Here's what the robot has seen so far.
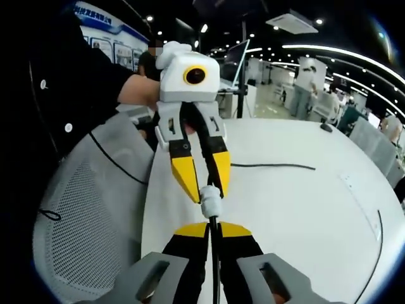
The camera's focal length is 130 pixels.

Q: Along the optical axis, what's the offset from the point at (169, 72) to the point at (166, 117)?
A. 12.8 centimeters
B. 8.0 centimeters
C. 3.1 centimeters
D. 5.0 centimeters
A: C
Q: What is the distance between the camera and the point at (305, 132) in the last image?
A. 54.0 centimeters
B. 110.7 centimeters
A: A
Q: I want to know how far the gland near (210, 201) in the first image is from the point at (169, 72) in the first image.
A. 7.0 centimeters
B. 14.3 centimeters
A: B
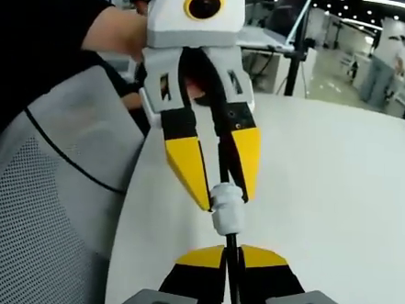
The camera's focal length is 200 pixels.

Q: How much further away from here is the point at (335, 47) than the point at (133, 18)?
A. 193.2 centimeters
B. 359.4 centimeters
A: B
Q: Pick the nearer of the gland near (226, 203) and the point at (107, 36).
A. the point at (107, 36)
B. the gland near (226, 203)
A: B
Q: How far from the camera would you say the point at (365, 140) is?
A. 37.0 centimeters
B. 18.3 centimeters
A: A
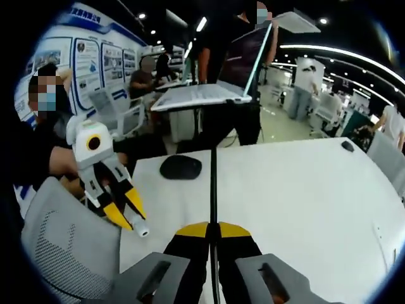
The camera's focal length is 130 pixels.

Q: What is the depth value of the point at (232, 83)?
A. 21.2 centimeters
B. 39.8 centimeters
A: B
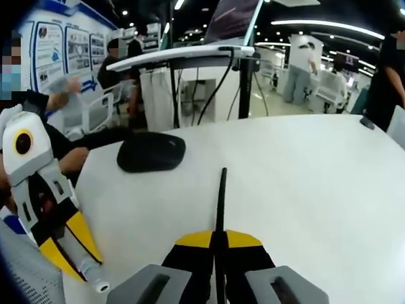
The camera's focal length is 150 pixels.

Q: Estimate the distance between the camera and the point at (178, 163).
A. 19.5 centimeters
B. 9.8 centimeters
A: A
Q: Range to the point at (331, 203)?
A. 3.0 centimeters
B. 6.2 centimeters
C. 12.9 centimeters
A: C
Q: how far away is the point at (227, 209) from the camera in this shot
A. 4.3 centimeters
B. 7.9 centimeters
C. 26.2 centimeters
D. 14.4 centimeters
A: D
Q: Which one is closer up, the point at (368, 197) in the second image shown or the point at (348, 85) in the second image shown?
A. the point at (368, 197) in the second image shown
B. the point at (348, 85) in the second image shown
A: A
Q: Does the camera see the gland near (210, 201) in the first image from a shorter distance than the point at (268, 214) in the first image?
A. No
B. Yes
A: B
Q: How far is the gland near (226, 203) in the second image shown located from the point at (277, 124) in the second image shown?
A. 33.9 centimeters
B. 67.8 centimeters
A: A
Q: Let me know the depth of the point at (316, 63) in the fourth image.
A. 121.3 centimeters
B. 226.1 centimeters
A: B
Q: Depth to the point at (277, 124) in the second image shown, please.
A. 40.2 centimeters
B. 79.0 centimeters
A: A
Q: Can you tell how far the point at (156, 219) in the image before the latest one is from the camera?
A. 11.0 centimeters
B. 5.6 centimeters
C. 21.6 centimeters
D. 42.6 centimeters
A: C
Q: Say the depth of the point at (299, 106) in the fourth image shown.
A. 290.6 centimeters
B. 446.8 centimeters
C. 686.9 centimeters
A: A
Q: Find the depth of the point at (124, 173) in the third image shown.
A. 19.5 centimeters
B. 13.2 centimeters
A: A
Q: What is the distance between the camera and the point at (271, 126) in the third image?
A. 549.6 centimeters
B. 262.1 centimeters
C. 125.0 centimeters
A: B
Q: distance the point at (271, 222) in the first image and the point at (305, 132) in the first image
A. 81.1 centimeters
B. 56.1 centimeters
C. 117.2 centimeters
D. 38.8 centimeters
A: B
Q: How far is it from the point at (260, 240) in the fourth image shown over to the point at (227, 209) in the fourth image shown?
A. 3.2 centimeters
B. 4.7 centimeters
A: B
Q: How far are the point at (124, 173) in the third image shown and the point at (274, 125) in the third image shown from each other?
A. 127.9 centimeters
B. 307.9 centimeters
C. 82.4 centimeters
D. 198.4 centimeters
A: B
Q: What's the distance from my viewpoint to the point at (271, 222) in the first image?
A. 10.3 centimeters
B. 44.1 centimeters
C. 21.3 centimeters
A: C
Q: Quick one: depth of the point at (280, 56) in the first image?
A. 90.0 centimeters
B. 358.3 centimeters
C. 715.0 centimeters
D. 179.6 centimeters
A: B
